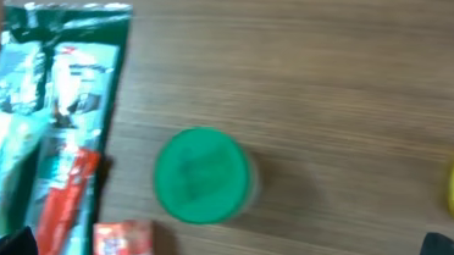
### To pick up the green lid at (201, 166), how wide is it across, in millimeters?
Around 66 mm.

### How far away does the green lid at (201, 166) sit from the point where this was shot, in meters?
Around 0.264 m.

